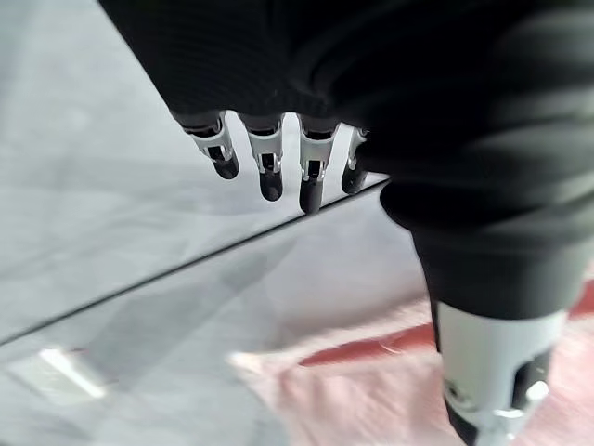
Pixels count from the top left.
What's the depth to the spot at <310, 91>?
6.4 cm

Please tell me the depth of the spot at <114, 19> as seen from the camera.
6.0 cm

Give me the depth of the spot at <344, 59>.
5.4 cm

Which of the two, the spot at <266, 63> or the spot at <497, 417>, is further from the camera?
the spot at <497, 417>

What's the z-distance of the spot at <385, 167> from the camera?
6.6 cm

Tell me how far into the scene the spot at <536, 77> sits, measured from the camera.
4.3 cm

